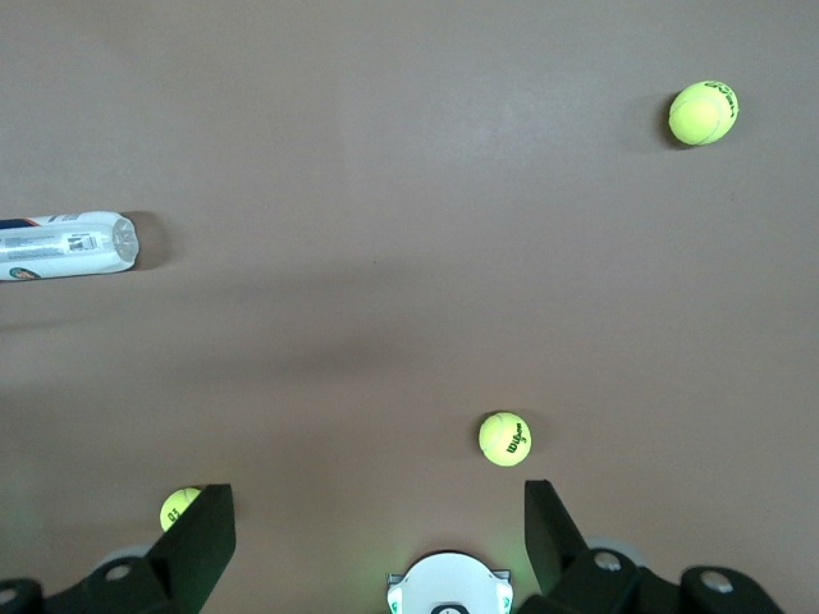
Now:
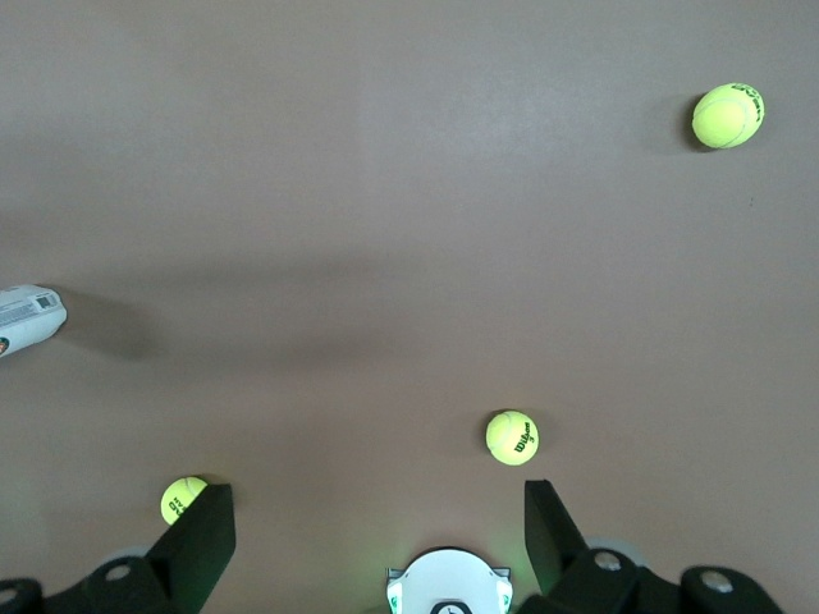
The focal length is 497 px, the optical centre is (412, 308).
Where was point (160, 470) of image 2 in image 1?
[159, 481]
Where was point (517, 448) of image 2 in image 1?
[509, 449]
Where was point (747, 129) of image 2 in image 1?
[722, 126]
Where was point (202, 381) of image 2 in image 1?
[198, 392]
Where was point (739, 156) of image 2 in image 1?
[716, 152]
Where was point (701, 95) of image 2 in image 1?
[676, 93]
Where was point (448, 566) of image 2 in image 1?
[447, 569]
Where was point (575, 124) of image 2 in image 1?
[553, 127]
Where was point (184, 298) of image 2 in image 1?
[177, 311]
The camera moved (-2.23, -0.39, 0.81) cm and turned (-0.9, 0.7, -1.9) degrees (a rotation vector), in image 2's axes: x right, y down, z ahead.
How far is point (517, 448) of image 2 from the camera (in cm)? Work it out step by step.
Same point in image 1: (509, 449)
Lens distortion: small
With the camera's turn undone = (509, 449) rotated by (0.9, -0.7, 1.9) degrees = (498, 443)
Disparity in x = 498 - 517 = -19 px
Pixels from centre = 498 - 412 = 86 px
Depth = (focal length · move right - pixels from centre · move ahead) / disparity = (497 · (-2.23) - 86 · 0.81) / (-19) = (-1108.31 - 69.66) / (-19) = -1177.97 / (-19) = 62.0 cm
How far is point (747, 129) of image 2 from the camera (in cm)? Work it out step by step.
Same point in image 1: (722, 126)
Lens distortion: small
With the camera's turn undone = (722, 126) rotated by (0.9, -0.7, 1.9) degrees = (721, 129)
Disparity in x = 721 - 747 = -26 px
Pixels from centre = 721 - 412 = 309 px
Depth = (focal length · move right - pixels from centre · move ahead) / disparity = (497 · (-2.23) - 309 · 0.81) / (-26) = (-1108.31 - 250.29) / (-26) = -1358.6 / (-26) = 52.3 cm
